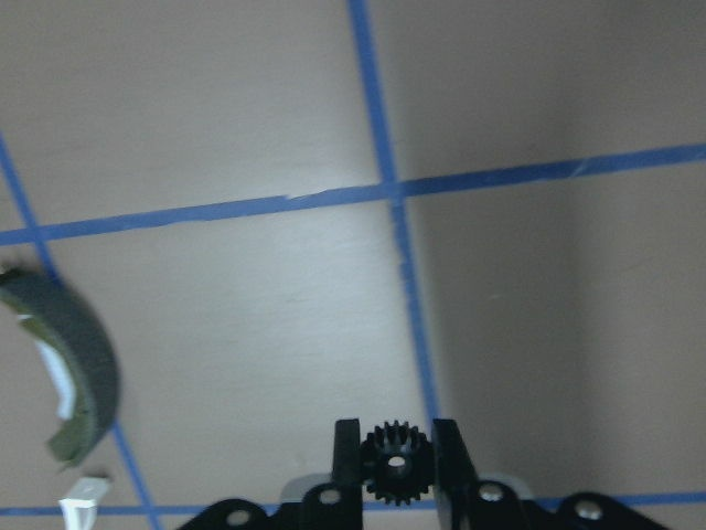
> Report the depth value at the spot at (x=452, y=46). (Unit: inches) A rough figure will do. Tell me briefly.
The camera is 11 in from the spot at (x=452, y=46).
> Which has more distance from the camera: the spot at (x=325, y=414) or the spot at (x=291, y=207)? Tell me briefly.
The spot at (x=325, y=414) is deeper.
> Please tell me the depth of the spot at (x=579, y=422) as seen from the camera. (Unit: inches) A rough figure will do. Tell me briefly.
Estimated at 13 in.
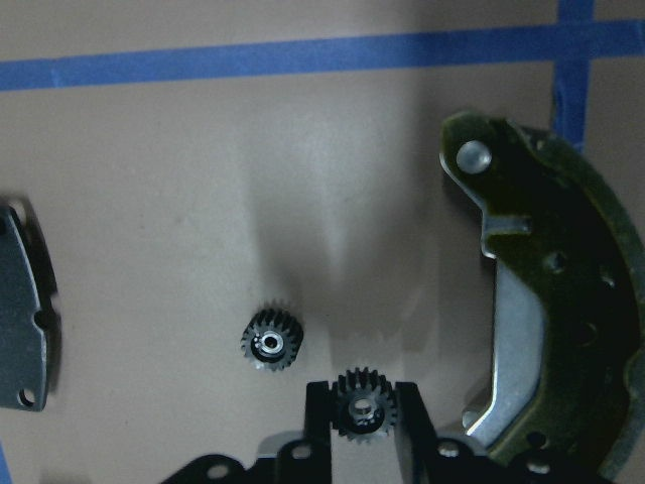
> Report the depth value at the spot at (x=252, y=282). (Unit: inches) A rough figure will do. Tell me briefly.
The camera is 7 in from the spot at (x=252, y=282).
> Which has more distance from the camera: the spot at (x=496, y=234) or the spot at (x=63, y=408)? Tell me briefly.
The spot at (x=63, y=408) is deeper.
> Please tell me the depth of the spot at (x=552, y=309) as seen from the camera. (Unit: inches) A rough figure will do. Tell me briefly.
Estimated at 6 in.
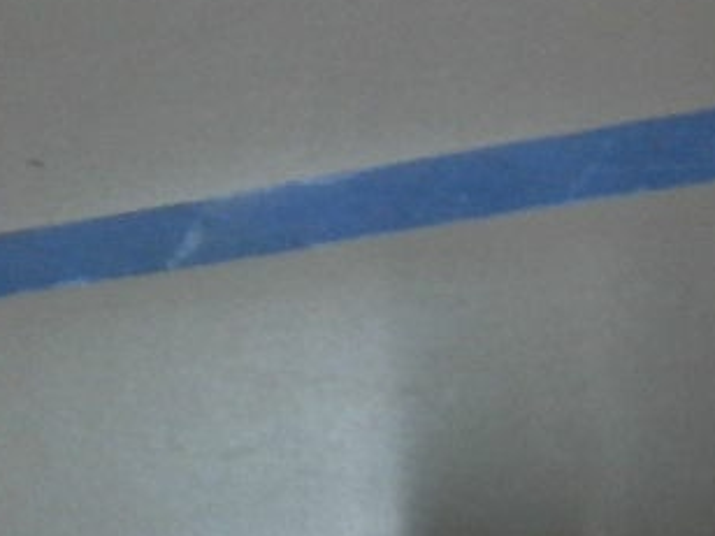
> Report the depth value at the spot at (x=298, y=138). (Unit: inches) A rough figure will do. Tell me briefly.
The camera is 7 in from the spot at (x=298, y=138).
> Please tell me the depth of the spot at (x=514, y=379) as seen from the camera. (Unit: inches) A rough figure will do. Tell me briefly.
Estimated at 6 in.
